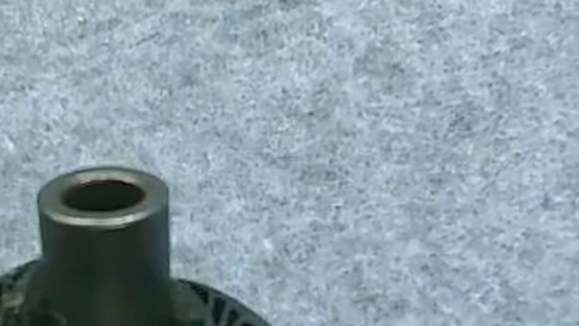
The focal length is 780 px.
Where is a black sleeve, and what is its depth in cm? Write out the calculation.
Location: (107, 290)
Endpoints: (26, 299), (173, 299)
Size in pixels = 173 − 26 = 147 px
Actual size ≈ 2.1 cm
Distance from the camera = focal length × actual size / size in pixels = 780 × 2.1 / 147 = 11.1 cm
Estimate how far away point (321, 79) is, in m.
0.175
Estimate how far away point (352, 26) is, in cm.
17.8
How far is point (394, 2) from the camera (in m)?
0.178
